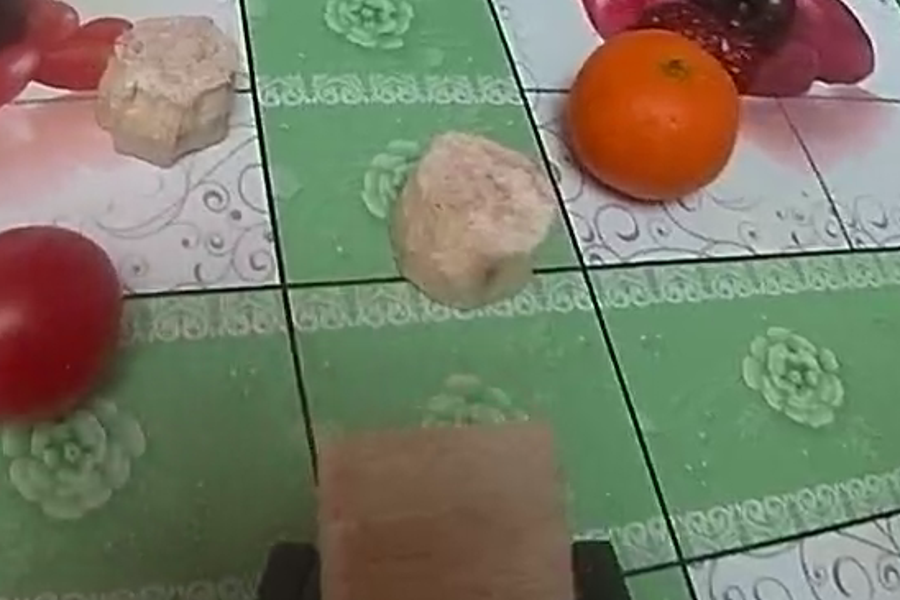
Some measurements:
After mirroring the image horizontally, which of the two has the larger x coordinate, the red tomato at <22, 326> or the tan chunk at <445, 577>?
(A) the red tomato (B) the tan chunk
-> (A) the red tomato
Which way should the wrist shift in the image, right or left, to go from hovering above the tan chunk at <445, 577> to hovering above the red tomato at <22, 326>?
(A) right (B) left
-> (B) left
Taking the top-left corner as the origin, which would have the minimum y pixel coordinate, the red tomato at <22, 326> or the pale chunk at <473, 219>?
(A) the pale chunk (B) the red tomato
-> (A) the pale chunk
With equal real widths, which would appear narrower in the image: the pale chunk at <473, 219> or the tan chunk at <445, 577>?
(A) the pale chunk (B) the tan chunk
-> (A) the pale chunk
